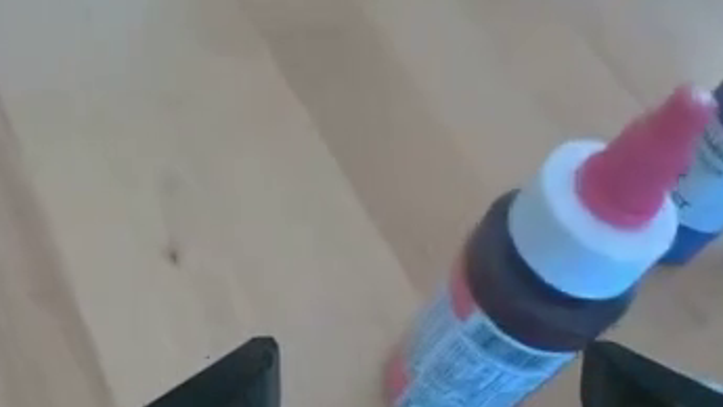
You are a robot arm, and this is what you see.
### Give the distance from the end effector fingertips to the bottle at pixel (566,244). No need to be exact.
roughly 3 centimeters

